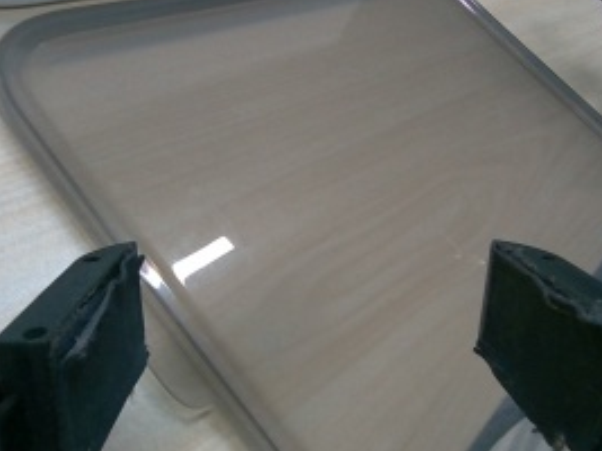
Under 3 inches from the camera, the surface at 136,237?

no

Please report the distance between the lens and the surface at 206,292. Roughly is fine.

~6 inches

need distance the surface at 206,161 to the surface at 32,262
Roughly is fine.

~3 inches

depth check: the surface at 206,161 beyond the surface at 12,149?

yes

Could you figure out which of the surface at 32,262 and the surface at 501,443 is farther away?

the surface at 501,443

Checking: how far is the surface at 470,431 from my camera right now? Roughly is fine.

~6 inches

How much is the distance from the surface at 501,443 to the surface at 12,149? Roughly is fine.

~7 inches

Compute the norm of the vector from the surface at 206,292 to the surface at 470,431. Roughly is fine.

~4 inches

